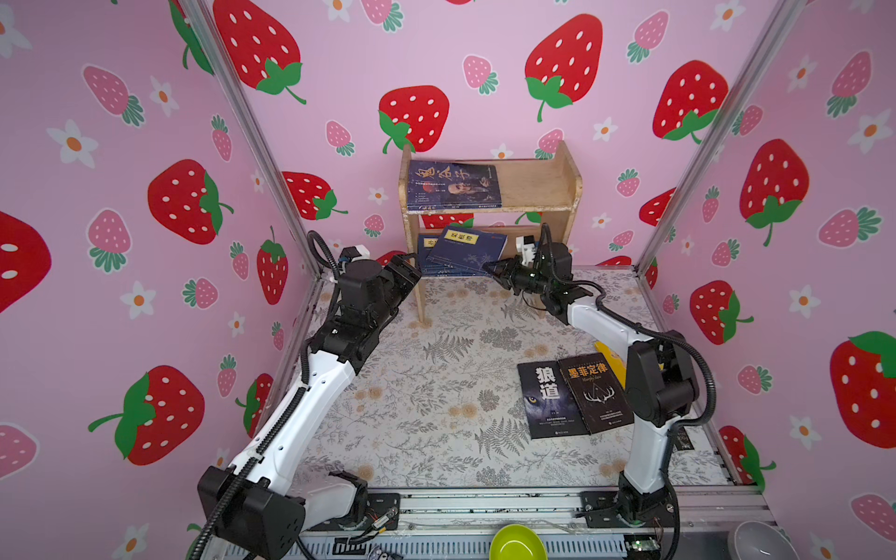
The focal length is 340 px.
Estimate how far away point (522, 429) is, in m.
0.877
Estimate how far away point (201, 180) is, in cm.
73.5
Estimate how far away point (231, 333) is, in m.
0.822
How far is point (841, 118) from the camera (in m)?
0.610
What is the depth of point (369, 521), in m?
0.731
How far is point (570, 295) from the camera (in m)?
0.717
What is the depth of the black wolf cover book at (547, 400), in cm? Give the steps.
Opposite edges: (523, 405), (571, 395)
True size ≈ 13.4 cm
Size in pixels = √((571 − 523)² + (405 − 395)²) = 49 px
Distance from the camera = focal length × true size / size in pixels = 340 × 13.4 / 49 = 93.0 cm
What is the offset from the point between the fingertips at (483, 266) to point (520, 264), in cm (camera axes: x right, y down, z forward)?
8.6, 0.1, -5.5
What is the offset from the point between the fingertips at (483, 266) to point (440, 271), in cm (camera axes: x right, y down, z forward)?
-11.4, 1.0, 2.5
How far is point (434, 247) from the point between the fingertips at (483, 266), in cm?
15.7
